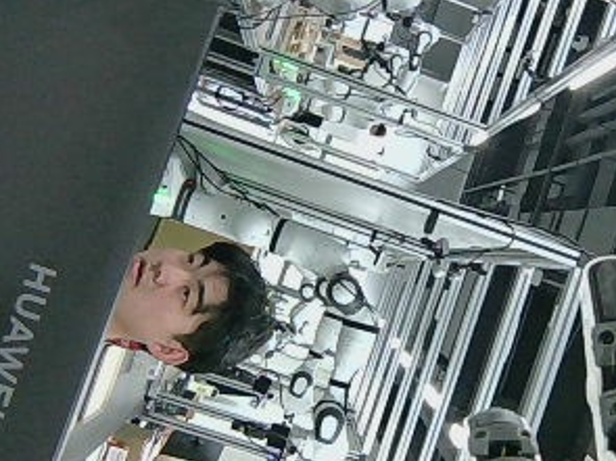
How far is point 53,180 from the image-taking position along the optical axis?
2.283ft

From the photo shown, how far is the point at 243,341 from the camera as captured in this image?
4.887 feet

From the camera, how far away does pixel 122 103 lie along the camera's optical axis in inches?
27.61

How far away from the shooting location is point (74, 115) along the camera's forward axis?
0.701 meters

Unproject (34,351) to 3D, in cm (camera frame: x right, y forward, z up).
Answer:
(-18.4, 68.4, -8.3)

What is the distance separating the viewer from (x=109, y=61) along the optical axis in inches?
27.73

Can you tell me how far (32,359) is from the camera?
684mm

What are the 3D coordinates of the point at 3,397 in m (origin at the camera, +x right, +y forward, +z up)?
(-0.204, 0.682, -0.113)

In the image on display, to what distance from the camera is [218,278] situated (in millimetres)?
1470

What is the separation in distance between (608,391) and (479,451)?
1.67 inches

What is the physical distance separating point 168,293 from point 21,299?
0.744 meters

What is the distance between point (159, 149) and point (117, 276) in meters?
0.093

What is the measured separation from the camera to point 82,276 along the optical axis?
0.690m

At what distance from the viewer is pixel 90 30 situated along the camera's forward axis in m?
0.707

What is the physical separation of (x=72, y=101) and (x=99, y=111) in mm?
20

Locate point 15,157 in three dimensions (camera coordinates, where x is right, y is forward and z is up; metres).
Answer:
(-0.198, 0.698, 0.049)
